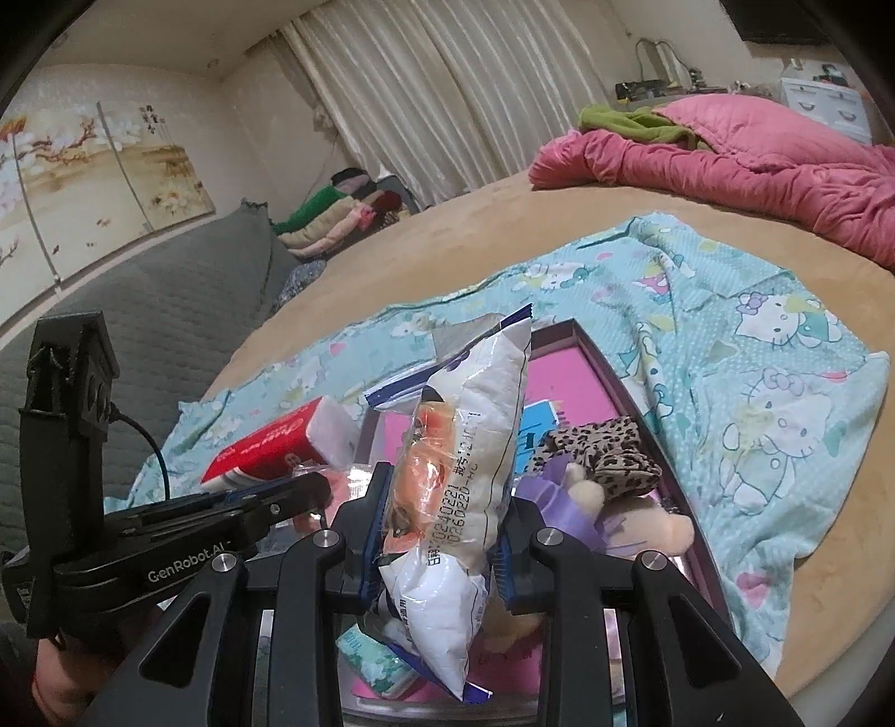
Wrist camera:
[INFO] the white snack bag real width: 3.0 cm
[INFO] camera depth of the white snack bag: 7.1 cm
